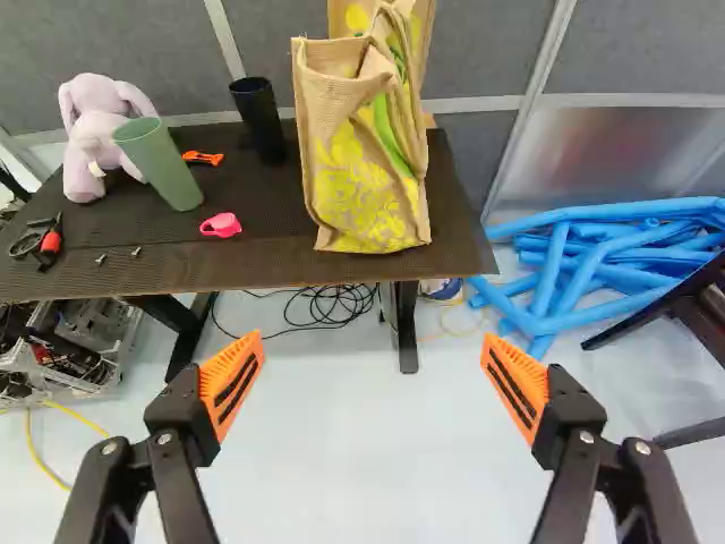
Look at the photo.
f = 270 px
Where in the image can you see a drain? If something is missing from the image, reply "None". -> None
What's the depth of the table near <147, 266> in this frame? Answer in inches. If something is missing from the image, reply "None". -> Depth: 20.0 inches.
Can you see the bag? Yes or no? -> Yes
